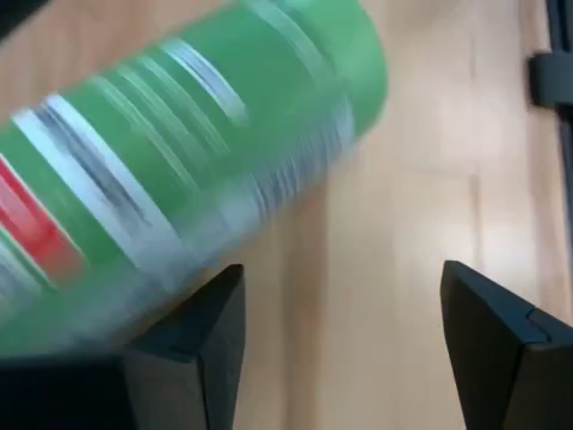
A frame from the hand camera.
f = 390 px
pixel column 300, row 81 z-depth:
89 mm
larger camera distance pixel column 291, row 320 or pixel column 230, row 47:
pixel column 291, row 320
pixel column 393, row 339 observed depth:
135 mm
